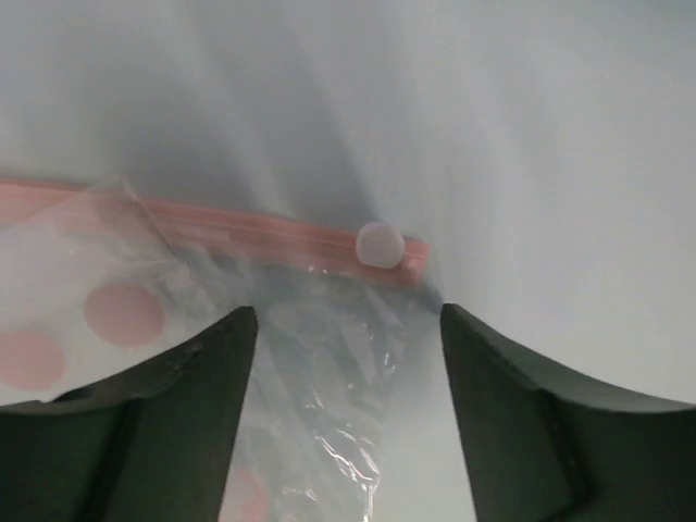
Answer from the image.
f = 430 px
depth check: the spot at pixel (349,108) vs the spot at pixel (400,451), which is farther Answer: spot at pixel (400,451)
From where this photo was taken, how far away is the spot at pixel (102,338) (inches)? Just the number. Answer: 5.7
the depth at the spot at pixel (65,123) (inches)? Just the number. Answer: 4.9
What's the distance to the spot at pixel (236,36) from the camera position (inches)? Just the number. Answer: 4.7
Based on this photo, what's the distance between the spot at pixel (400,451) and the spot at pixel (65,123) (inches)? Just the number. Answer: 6.1
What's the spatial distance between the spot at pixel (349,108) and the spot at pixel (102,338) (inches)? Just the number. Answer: 4.5
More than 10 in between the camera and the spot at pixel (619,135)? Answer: no
